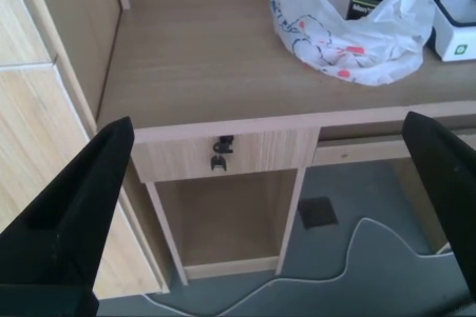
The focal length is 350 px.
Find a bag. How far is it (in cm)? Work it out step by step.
Pixel: (364, 51)
Endpoints: (272, 15), (433, 15)
Apparent size = 433 - 272 = 161 px
Real size ≈ 23.7 cm
Distance from the camera = focal length × real size / apparent size = 350 × 23.7 / 161 = 51.5 cm
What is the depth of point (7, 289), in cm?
6.7
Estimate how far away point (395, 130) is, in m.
0.59
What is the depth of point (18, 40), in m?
0.36
